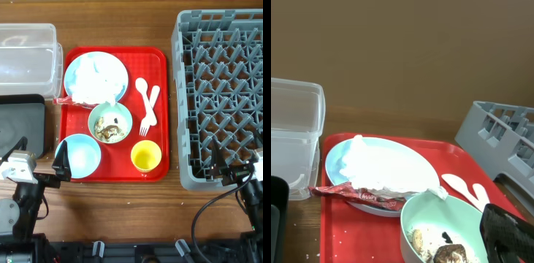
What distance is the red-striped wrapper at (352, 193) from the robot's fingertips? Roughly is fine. about 0.20 metres
